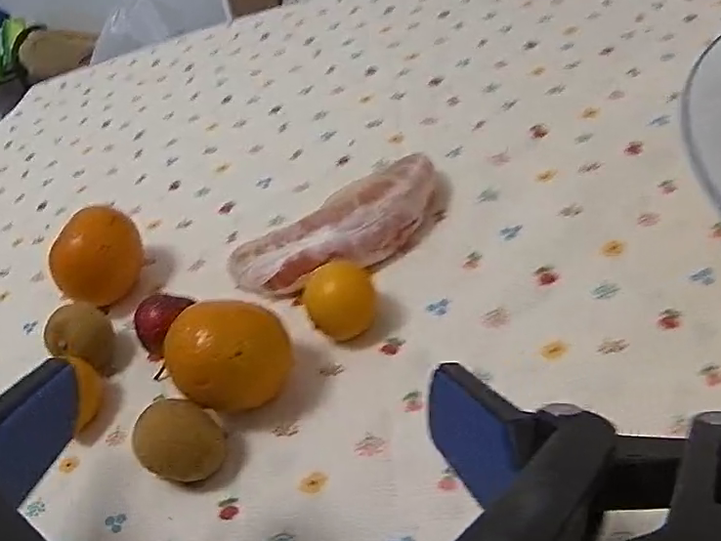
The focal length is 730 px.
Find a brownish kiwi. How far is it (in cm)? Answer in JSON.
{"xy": [75, 329], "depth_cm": 25.6}
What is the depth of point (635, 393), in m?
0.175
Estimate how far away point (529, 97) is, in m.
0.311
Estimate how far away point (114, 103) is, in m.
0.490
